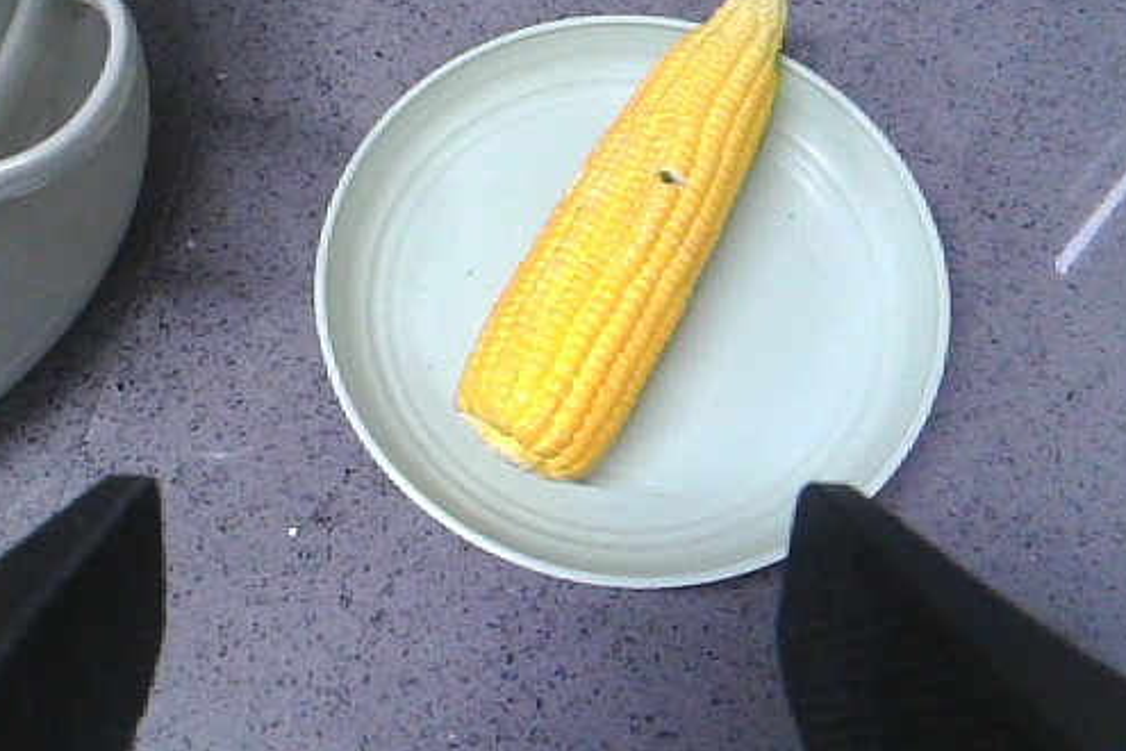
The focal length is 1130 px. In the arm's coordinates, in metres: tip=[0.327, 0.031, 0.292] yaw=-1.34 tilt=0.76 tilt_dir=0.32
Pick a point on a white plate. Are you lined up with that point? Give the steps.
White plate: at (797, 374)
Spot straight below the gripper: (526, 685)
Error right in the image: about 0.086 m
Error up in the image: about 0.093 m
Image right, in the arm's axes = (cos(yaw), sin(yaw)) = (cos(-1.34), sin(-1.34)) = (0.229, -0.973)
Image up, in the arm's axes = (-sin(yaw), cos(yaw)) = (0.973, 0.229)
Move = error right * image right + error up * image up = 0.086 * (0.229, -0.973) + 0.093 * (0.973, 0.229) = (0.110, -0.062) m
New position = tip + move = (0.327, 0.031) + (0.110, -0.062) = (0.437, -0.031) m
Distance to move = sqrt(0.110^2 + (-0.062)^2) = 0.126 m
Lined up (within 0.02 m)? 0.126 >= 0.02, so no
